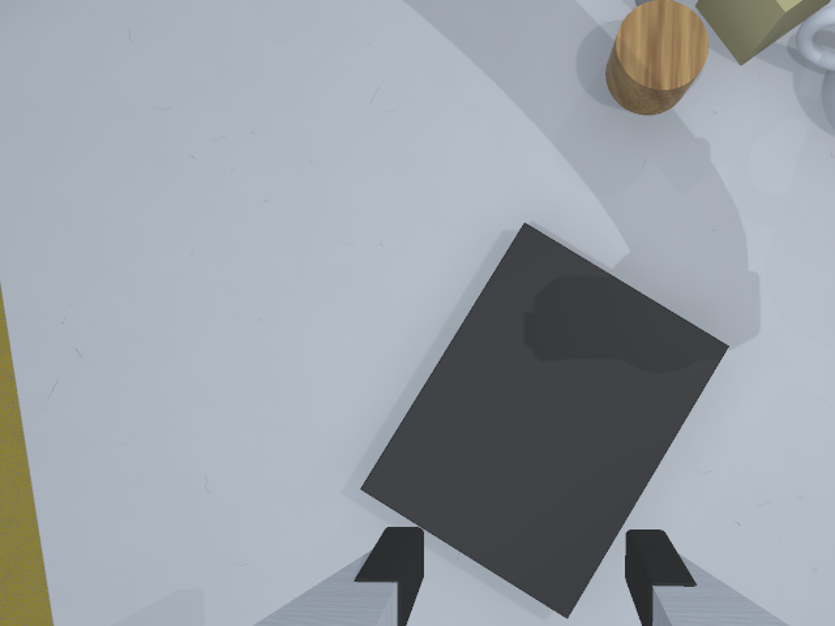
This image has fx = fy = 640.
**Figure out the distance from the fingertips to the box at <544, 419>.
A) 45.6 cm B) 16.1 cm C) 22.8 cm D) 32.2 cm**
C

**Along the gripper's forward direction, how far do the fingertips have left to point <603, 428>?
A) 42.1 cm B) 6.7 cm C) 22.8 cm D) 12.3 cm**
C

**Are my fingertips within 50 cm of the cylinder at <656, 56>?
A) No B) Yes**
B

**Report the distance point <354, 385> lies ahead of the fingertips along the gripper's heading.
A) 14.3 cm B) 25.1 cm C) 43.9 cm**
B

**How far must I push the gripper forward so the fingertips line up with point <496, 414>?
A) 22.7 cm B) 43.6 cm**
A

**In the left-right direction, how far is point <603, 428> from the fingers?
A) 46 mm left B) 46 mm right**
B

